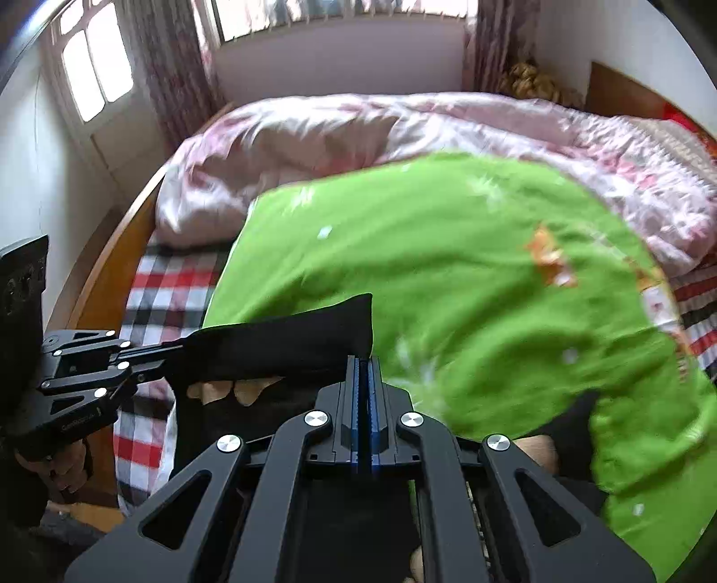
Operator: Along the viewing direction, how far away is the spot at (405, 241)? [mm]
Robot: Around 188 millimeters.
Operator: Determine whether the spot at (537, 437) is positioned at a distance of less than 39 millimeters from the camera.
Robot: nope
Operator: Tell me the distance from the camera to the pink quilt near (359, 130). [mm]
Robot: About 441 millimeters from the camera.
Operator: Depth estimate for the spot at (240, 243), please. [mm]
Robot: I'd say 282 millimeters.
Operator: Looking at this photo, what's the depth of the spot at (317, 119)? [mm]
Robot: 456 millimeters from the camera.
